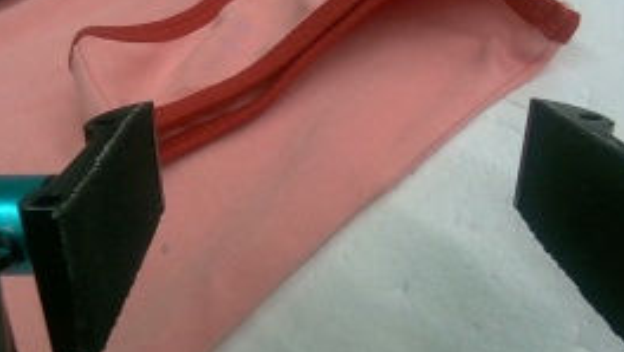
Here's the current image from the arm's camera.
greater camera distance (the spot at pixel <447, 53>, the spot at pixel <469, 194>): The spot at pixel <447, 53>.
range to the spot at pixel <568, 116>: 8.6 cm.
depth at the spot at pixel <611, 67>: 16.0 cm.
estimated depth of the spot at pixel <377, 72>: 17.0 cm.
